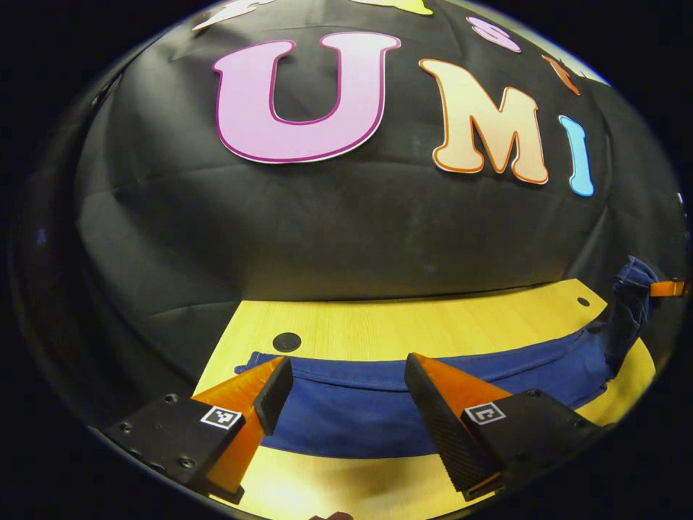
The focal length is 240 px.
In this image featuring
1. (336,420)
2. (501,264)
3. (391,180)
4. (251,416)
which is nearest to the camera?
(251,416)

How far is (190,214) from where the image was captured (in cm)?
22.4

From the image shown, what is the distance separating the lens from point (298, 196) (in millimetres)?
219

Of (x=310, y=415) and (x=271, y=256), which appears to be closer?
(x=310, y=415)

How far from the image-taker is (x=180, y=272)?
269 mm

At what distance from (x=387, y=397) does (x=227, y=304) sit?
0.26 meters

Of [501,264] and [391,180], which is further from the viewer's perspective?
[501,264]

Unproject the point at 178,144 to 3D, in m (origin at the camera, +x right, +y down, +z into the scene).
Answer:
(-0.188, -0.148, 0.176)

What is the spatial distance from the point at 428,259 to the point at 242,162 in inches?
9.49

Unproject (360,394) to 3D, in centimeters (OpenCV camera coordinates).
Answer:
(1.3, 14.4, 18.3)

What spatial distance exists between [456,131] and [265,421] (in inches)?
11.36

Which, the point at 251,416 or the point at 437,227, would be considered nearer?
the point at 251,416

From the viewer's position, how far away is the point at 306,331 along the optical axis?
0.27 meters

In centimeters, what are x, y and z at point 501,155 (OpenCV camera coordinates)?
(16.8, -13.0, 18.6)

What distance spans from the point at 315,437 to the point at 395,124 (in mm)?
324

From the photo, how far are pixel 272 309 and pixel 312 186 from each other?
0.20m

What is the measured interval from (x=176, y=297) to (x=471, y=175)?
440 millimetres

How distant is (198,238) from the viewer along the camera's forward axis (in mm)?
244

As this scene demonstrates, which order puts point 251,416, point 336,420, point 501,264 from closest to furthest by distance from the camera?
point 251,416
point 336,420
point 501,264

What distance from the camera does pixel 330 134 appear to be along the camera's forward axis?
182mm

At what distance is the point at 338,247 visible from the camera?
0.840ft

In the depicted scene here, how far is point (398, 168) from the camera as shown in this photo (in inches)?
7.89

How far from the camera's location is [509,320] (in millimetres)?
269
